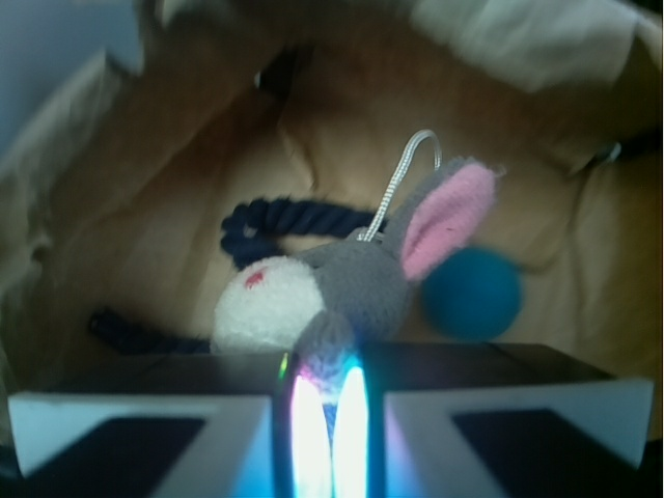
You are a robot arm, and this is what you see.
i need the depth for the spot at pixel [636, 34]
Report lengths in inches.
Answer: Its depth is about 2.6 inches.
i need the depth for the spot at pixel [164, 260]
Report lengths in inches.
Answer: Its depth is about 6.7 inches.
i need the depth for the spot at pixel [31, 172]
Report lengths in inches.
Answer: Its depth is about 3.4 inches.
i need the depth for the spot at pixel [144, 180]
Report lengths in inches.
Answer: Its depth is about 5.1 inches.
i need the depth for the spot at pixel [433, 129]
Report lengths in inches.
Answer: Its depth is about 6.7 inches.
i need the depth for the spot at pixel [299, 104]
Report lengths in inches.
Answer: Its depth is about 6.9 inches.
